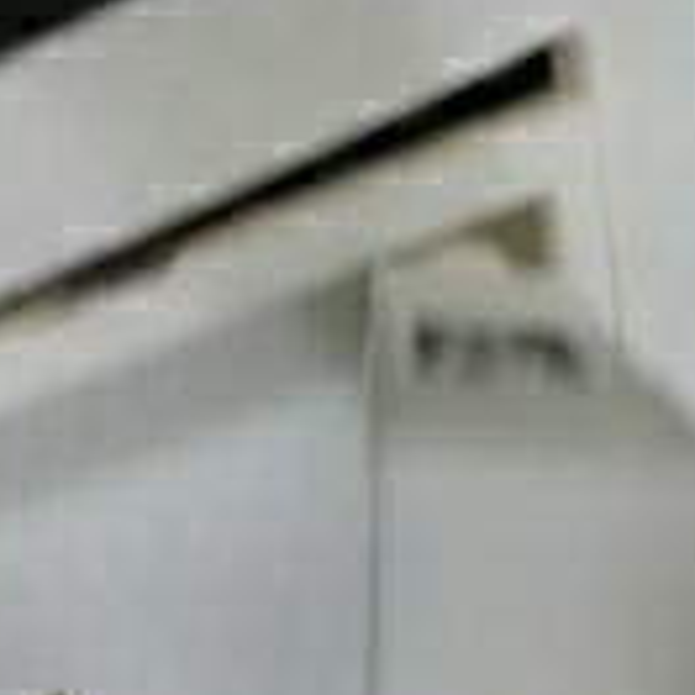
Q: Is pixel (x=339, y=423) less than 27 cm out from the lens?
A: yep
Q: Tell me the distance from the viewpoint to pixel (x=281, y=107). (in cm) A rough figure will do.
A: 14 cm
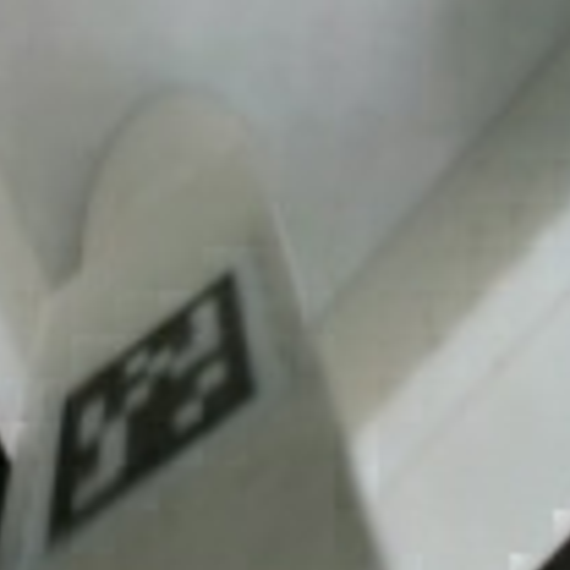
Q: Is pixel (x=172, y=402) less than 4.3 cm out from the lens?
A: nope
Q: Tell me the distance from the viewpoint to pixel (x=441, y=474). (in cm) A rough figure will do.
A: 13 cm
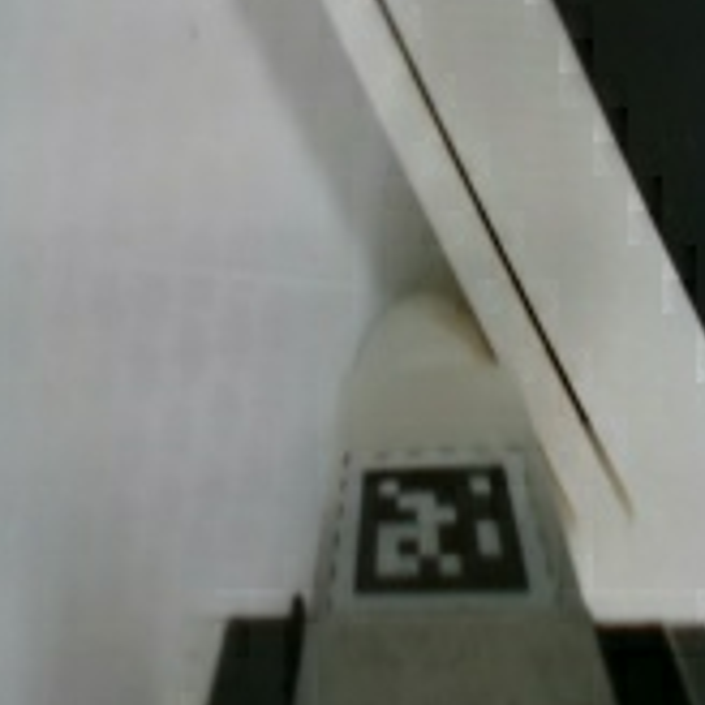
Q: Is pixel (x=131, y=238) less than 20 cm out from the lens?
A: yep
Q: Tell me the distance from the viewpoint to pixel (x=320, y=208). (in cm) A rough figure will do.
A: 14 cm
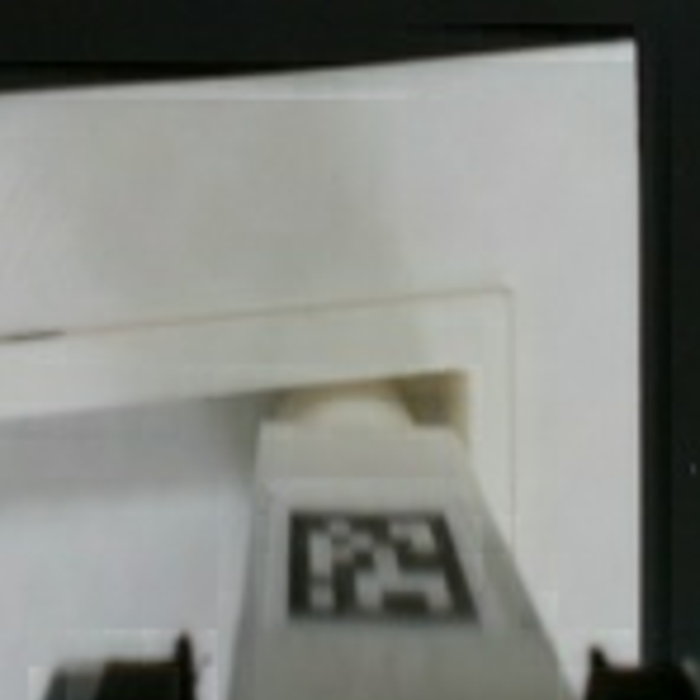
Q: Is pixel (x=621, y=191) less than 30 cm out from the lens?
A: yep
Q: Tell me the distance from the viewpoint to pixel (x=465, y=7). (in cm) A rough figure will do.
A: 14 cm
